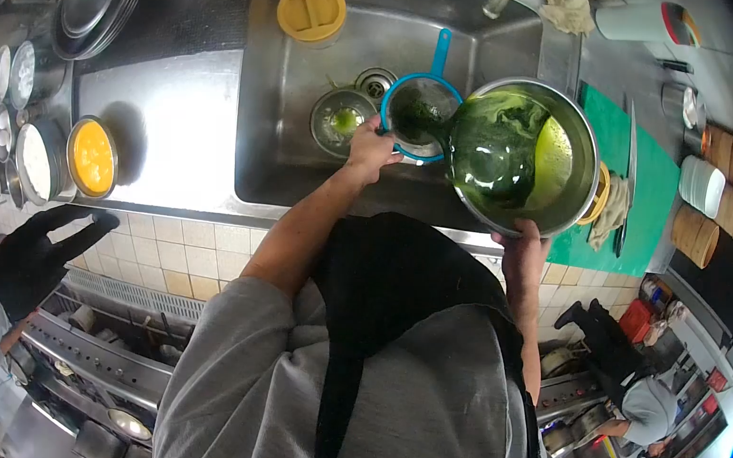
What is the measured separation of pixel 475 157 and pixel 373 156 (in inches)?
6.65

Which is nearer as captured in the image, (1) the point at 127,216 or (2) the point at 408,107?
(2) the point at 408,107

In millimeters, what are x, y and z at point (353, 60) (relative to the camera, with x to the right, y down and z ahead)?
(-26, -434, 665)

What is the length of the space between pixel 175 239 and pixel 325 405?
1.815 m

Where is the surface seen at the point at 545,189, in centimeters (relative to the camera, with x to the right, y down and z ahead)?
(33.3, -7.3, 46.4)

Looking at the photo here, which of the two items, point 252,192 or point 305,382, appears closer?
point 305,382

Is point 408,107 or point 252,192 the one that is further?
point 408,107

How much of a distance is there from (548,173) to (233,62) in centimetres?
57.7

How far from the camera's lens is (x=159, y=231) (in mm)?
1534

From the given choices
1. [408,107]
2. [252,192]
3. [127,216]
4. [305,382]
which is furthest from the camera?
[127,216]

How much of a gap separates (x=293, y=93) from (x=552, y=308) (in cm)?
261.1

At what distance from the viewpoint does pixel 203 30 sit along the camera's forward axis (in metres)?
0.340

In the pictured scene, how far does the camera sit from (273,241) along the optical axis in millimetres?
333

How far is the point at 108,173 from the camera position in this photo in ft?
1.203

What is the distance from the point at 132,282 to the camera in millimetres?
1757

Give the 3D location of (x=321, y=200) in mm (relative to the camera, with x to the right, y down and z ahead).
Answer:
(-60, -39, 391)

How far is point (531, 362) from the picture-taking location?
36.8 centimetres

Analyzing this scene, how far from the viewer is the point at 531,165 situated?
0.465m

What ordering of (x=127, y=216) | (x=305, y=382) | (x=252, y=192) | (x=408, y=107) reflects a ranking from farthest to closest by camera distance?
(x=127, y=216) > (x=408, y=107) > (x=252, y=192) > (x=305, y=382)

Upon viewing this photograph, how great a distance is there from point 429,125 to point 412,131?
0.139 feet

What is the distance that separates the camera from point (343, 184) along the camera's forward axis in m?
0.420

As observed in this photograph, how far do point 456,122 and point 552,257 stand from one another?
0.388 metres

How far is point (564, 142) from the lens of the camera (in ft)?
1.385
